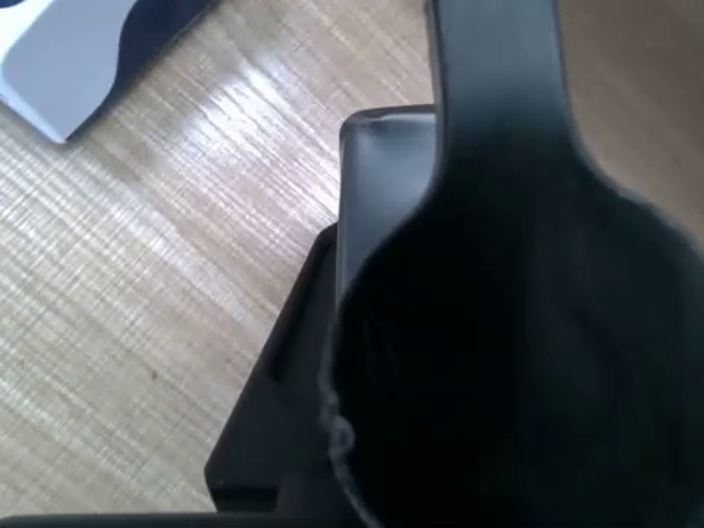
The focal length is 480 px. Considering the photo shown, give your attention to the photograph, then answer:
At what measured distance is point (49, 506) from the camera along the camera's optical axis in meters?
0.17

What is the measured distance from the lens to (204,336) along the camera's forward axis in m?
0.18

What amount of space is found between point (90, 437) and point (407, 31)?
0.20 meters

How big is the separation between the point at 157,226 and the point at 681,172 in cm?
23.5

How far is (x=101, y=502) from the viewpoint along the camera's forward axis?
169 millimetres

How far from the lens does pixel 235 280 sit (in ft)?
0.60

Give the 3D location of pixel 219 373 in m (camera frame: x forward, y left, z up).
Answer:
(0.180, 0.048, -0.040)

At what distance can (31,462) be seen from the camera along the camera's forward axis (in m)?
0.17

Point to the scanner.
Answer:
(16, 53)

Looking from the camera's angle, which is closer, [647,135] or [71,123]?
[71,123]

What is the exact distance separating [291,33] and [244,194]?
0.227 feet

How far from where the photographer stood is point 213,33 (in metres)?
0.19

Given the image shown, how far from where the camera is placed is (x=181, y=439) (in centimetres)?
17.7

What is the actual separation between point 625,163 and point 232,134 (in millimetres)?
176

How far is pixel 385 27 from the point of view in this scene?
20.1cm

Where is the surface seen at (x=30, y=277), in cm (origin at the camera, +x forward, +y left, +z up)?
(17.3, 11.1, -0.5)
